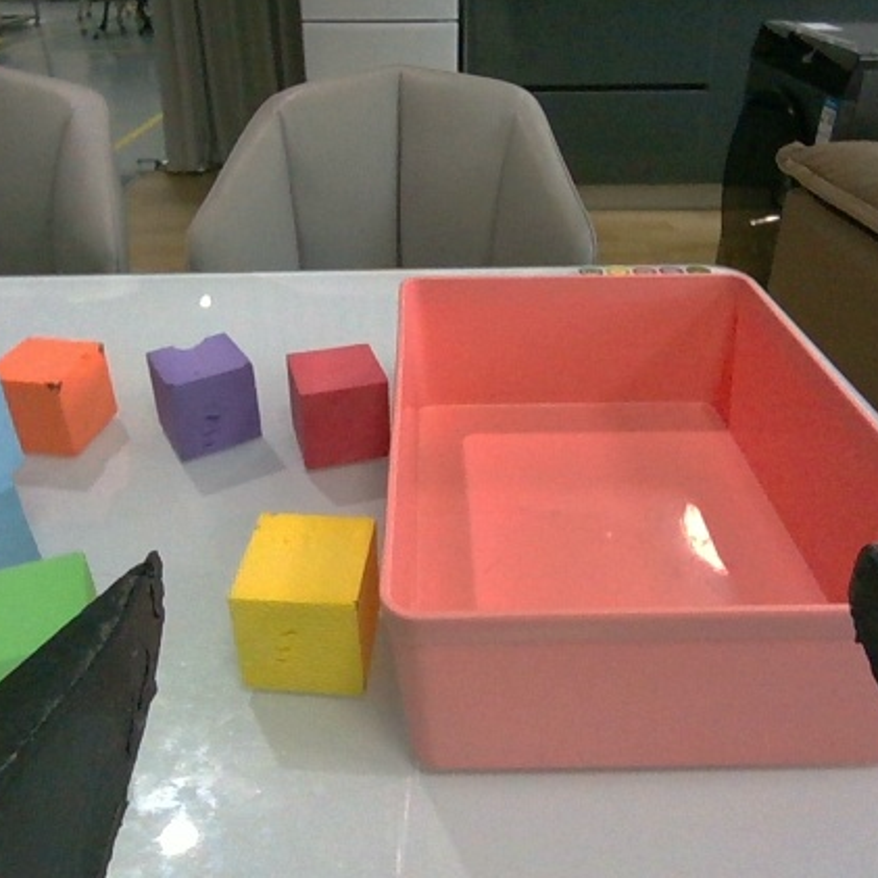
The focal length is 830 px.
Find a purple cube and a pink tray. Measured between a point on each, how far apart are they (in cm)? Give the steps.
Purple cube: pixel (207, 407), depth ≈ 56.8 cm
Pink tray: pixel (643, 486), depth ≈ 54.1 cm
Difference in the image plane ≈ 29.4 cm
Depth difference = 56.8 - 54.1 = 2.7 cm
Straight-line distance = √(difference in the image plane² + depth difference²) = √(29.4² + 2.7²) = 29.5 cm
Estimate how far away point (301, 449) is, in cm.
58.2
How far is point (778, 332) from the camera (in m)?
0.522
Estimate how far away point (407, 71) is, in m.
1.075
